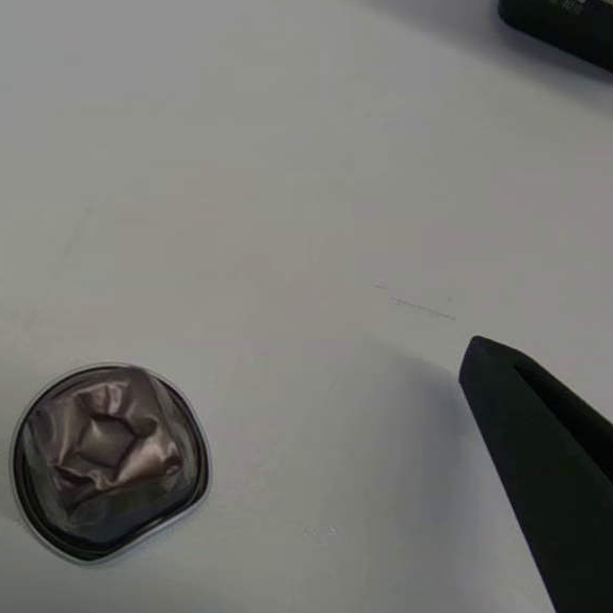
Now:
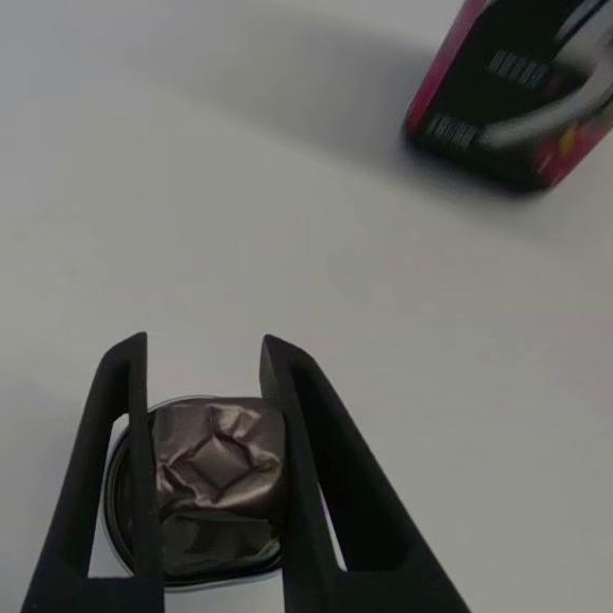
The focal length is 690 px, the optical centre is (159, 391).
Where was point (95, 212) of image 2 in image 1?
[146, 79]
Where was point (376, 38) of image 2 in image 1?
out of view
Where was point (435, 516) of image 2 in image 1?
hidden
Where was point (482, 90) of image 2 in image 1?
out of view
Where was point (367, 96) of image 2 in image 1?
out of view
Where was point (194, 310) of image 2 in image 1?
[260, 194]
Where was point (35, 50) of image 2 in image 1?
out of view
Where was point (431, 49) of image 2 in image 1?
out of view
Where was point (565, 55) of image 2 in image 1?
out of view
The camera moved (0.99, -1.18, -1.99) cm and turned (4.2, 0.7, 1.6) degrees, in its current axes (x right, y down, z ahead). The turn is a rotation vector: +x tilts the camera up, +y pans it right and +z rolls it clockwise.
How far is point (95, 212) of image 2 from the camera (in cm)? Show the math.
In image 1: (146, 79)
Lens distortion: small
With the camera's turn undone = (146, 79) rotated by (-4.2, -0.7, -1.6) degrees = (130, 139)
Disparity in y = 139 - 212 = -73 px
Pixels from centre = 139 - 391 = -252 px
Depth = (focal length * move down - pixels from centre * move ahead) / disparity = (690 * (-1.18) - (-252) * (-1.99)) / (-73) = (-814.2 - 501.48) / (-73) = -1315.68 / (-73) = 18.0 cm
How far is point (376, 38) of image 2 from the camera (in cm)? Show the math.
In image 1: out of view, so can't triangulate
Depth ~ 20.1 cm
